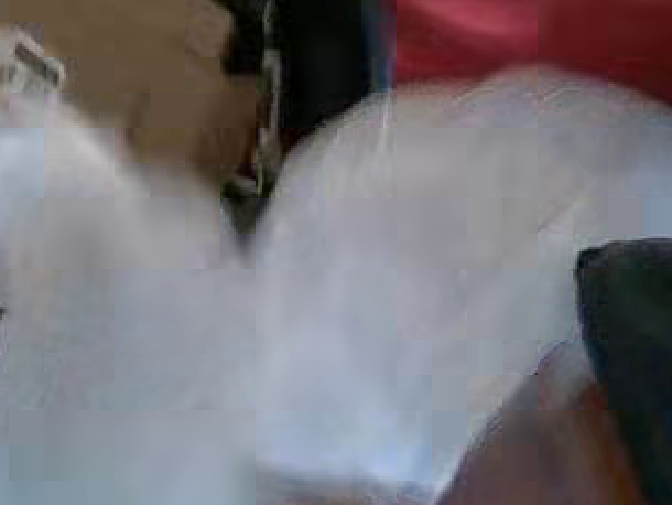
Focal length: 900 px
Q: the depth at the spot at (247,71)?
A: 43 cm.
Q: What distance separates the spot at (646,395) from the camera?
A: 9 cm.
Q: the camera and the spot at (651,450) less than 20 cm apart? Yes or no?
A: Yes.
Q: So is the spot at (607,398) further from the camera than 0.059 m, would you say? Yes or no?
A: Yes.
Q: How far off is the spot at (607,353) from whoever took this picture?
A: 10 cm.
